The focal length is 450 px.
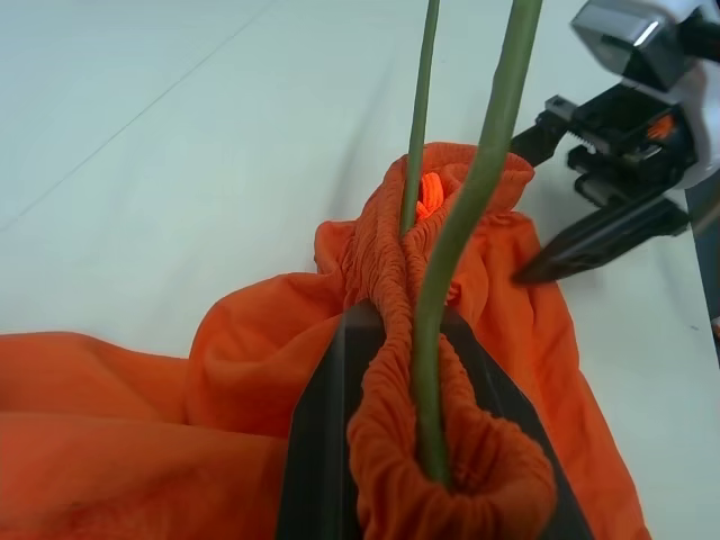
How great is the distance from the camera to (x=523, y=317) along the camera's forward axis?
18.0cm

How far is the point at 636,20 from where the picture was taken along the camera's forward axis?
6.78 inches

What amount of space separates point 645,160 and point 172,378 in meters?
0.226

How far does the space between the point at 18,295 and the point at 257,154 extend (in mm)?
152

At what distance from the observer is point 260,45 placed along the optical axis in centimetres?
38.2

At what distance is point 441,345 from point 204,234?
20.5 cm

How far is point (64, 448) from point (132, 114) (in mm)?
257

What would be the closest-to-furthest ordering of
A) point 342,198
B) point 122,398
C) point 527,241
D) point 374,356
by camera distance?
point 374,356, point 122,398, point 527,241, point 342,198

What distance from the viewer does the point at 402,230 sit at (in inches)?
3.78

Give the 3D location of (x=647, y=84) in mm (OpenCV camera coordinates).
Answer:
(129, -84, 197)

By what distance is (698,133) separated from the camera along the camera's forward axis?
0.198 m

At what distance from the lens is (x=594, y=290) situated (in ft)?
0.781

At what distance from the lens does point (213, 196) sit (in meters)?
0.261

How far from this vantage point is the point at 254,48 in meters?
0.376

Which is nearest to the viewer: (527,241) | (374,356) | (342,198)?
(374,356)

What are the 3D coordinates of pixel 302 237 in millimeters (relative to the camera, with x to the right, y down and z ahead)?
(-33, -19, 248)

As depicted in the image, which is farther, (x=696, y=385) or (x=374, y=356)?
(x=696, y=385)

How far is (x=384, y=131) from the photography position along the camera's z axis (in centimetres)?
31.5

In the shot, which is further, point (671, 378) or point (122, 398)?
point (671, 378)

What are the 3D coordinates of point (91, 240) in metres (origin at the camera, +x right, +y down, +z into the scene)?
(-0.143, -0.017, 0.233)

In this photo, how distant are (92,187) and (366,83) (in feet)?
0.703

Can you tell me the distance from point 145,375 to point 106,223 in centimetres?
11.8
